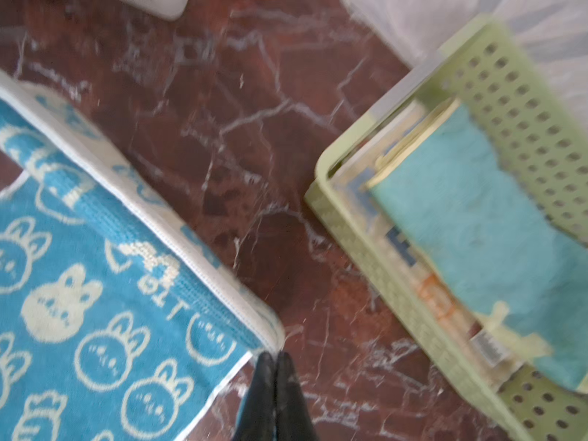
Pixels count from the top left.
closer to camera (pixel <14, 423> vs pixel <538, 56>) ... Pixel <14, 423>
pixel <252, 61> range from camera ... 26.6 cm
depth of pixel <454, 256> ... 25.0 cm
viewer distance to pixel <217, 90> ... 25.5 cm
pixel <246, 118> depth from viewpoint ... 25.9 cm
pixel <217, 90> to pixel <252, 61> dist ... 4.9 cm
